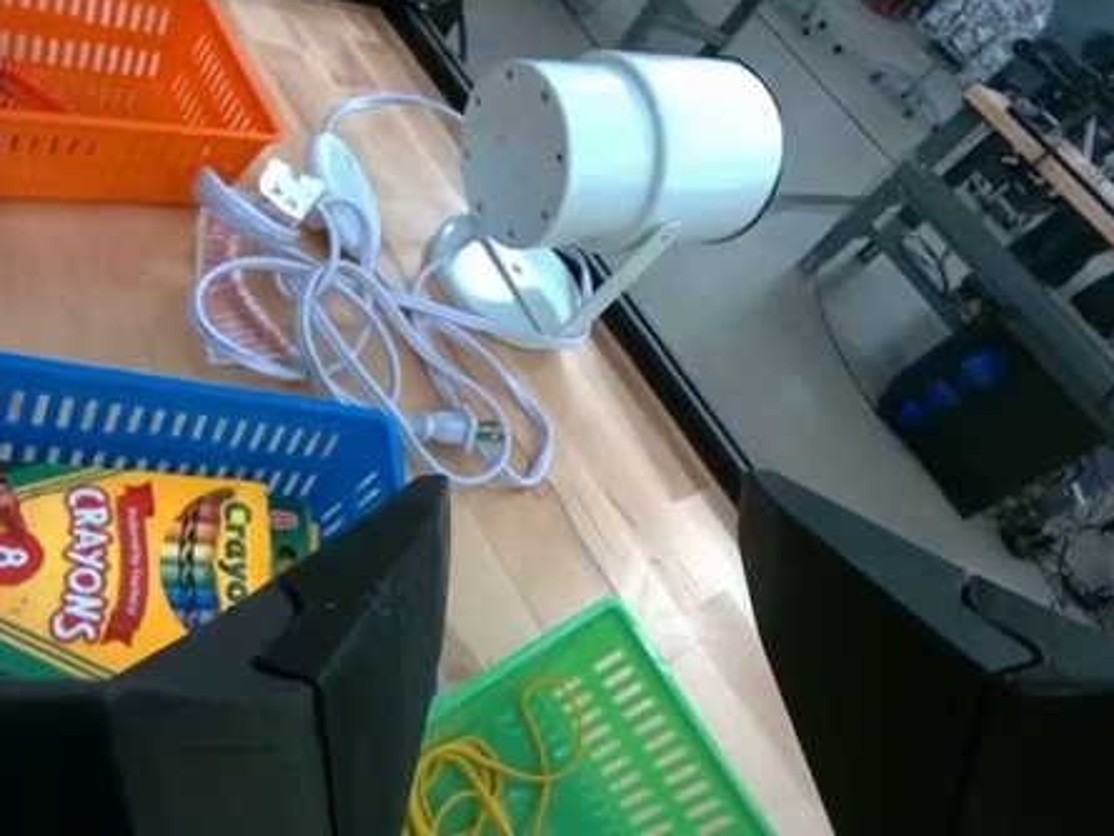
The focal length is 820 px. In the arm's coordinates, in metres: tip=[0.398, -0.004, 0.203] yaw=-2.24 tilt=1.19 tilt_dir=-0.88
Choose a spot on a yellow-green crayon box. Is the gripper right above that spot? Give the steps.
Yellow-green crayon box: pixel (88, 549)
Where the gripper would land: below the image
Gap right in the image ≈ -0.073 m
Gap up in the image ≈ 0.074 m
Image right, in the arm's axes = (cos(yaw), sin(yaw)) = (cos(-2.24), sin(-2.24)) = (-0.620, -0.784)
Image up, in the arm's axes = (-sin(yaw), cos(yaw)) = (0.784, -0.620)
Move = gap right × image right + gap up × image up = -0.073 × (-0.620, -0.784) + 0.074 × (0.784, -0.620) = (0.103, 0.011) m
New position = tip + move = (0.398, -0.004) + (0.103, 0.011) = (0.501, 0.007) m
Distance to move = √(0.103² + 0.011²) = 0.104 m
Lined up (within 0.02 m)? 0.104 ≥ 0.02, so no
